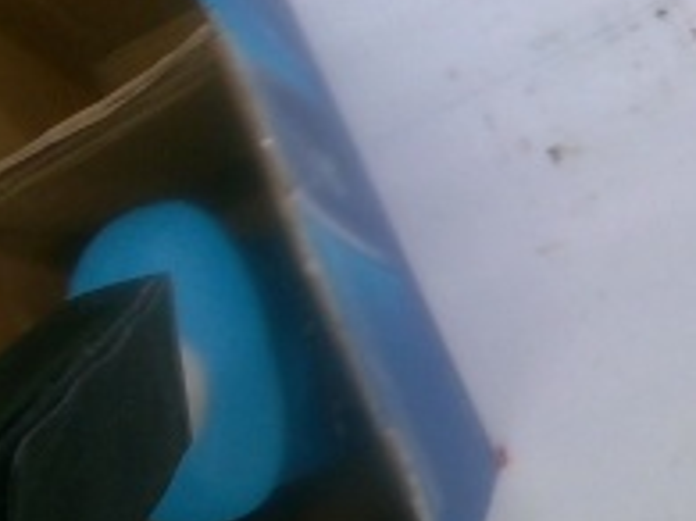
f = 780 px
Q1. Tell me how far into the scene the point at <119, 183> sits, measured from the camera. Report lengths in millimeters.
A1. Around 248 millimeters.

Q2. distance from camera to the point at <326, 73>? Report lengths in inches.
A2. Around 14.1 inches.

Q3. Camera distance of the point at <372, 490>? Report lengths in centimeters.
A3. Around 33.6 centimeters.

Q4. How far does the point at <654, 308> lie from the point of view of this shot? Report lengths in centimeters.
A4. Around 32.1 centimeters.

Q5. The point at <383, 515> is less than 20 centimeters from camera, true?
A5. Nope.

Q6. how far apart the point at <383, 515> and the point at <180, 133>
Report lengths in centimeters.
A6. Around 18.9 centimeters.

